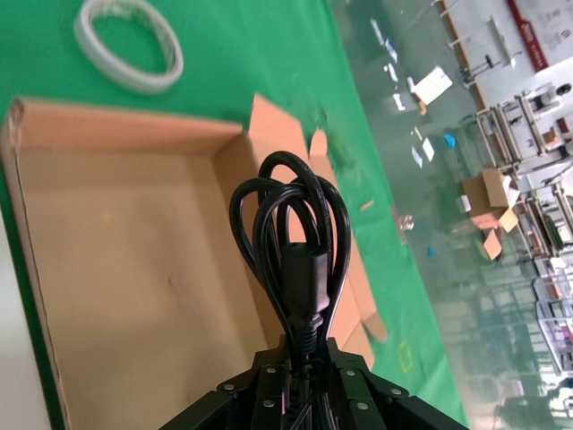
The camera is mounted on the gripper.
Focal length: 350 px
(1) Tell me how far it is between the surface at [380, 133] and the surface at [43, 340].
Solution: 3.03 m.
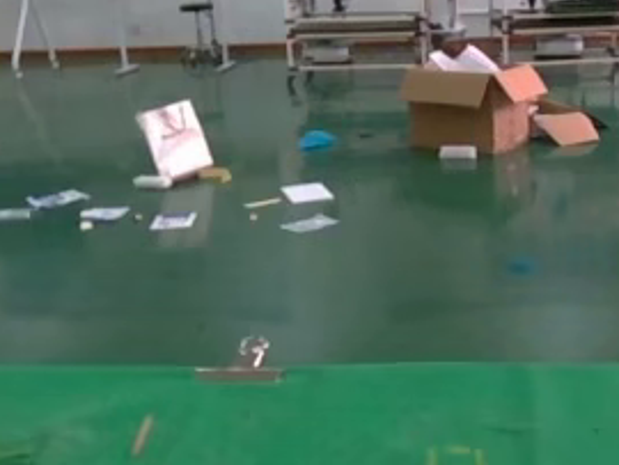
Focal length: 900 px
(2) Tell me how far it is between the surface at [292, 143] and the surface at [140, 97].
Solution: 1.72 m.
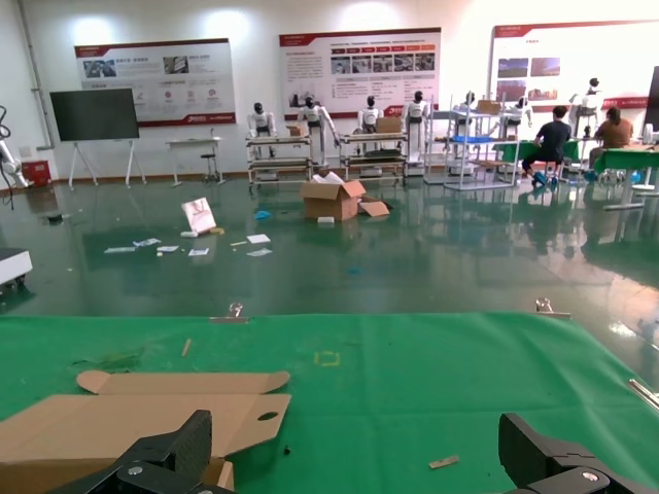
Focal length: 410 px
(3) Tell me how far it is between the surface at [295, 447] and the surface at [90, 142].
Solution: 7.99 m.
